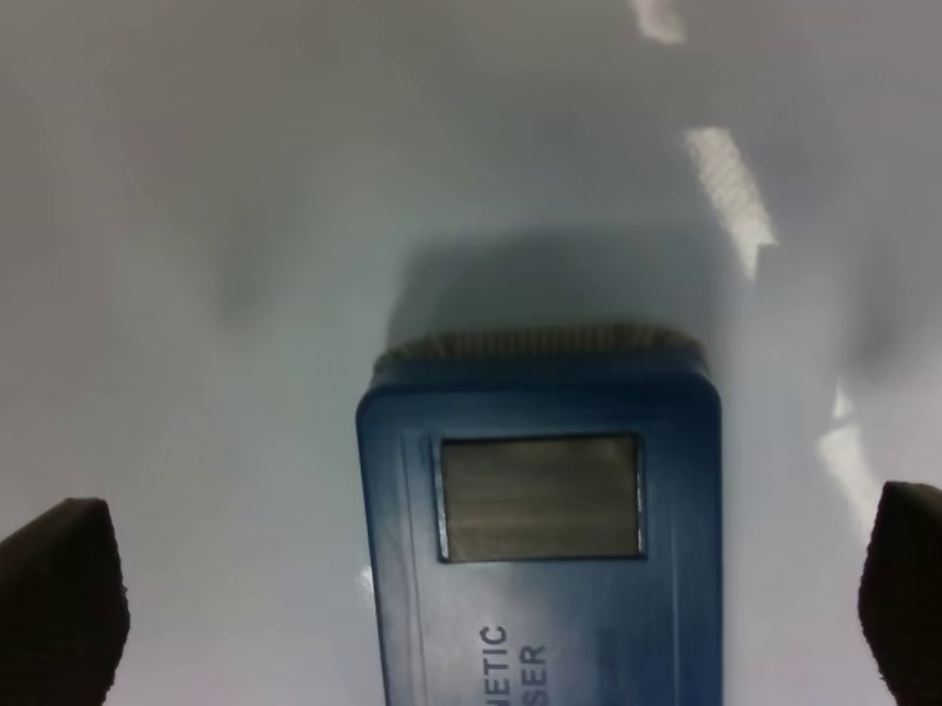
Along the gripper's pointing direction, would the eraser lie beyond a 1.3 inches advance?
Options: No | Yes
No
Could you tell me how far to the left or right the eraser is from the fingers in inches?
Right: 0.4 inches
